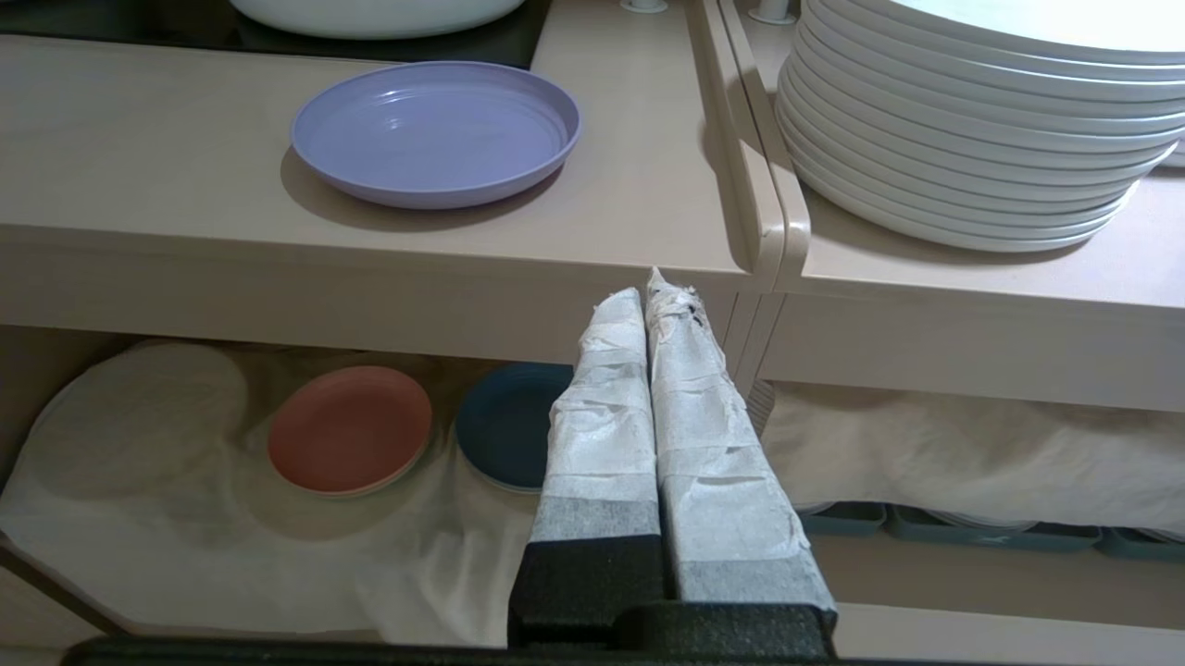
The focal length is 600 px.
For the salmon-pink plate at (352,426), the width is 19.4 centimeters.
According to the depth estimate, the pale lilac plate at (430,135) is 43.3 centimeters from the camera.
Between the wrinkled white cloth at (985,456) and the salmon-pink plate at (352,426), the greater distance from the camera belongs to the salmon-pink plate.
